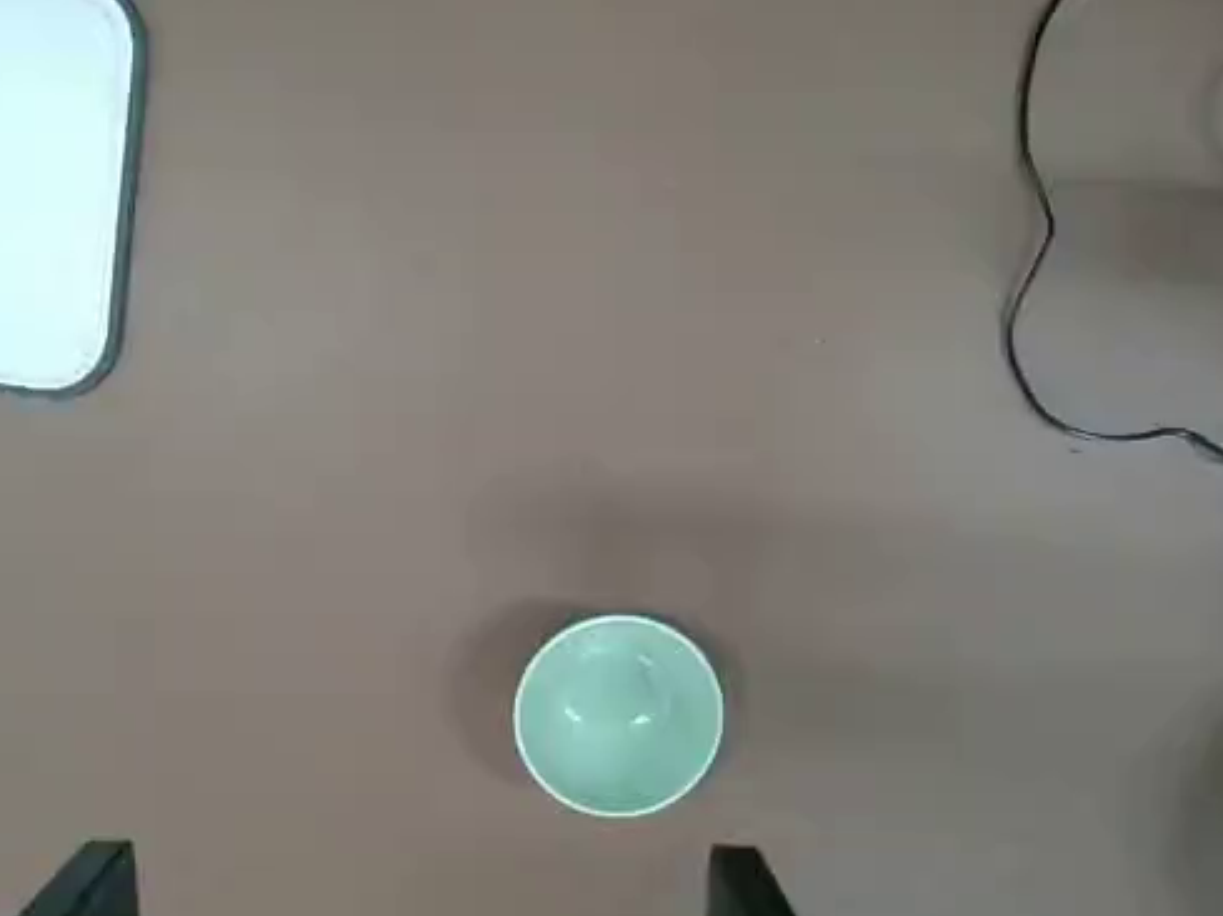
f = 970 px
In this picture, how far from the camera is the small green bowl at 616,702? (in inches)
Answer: 23 in
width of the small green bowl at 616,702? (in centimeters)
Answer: 12 cm
